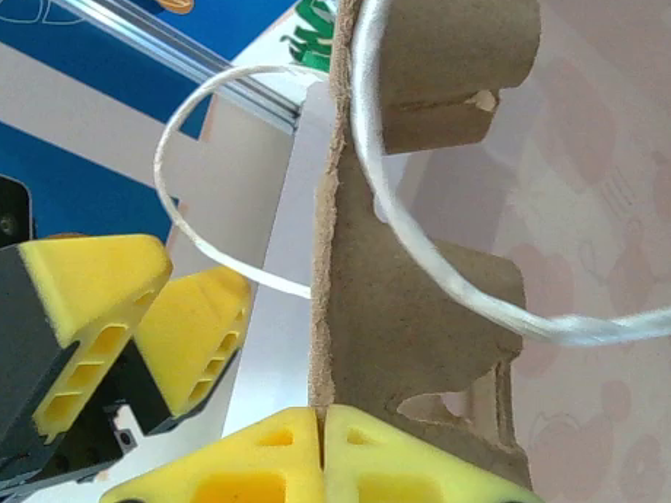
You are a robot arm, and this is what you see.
Prompt: Which one's further back, the surface at (298, 496) or the surface at (158, 24)?
Response: The surface at (158, 24)

Prompt: i need the depth for the surface at (331, 381)
In millimeters, please. Roughly is fine.
Response: 111 millimetres

Prompt: Say how far the surface at (126, 168) is from the surface at (244, 261). In millimeters, please. Roughly is fine.
Response: 236 millimetres

Prompt: Tell me how far it is between the surface at (298, 496) and the surface at (137, 10). In millimeters, please. Roughly is fine.
Response: 936 millimetres

Prompt: How far away does the surface at (172, 50) sit from the point where this was shot, in millimeters? Roughly is fine.
Response: 893 millimetres

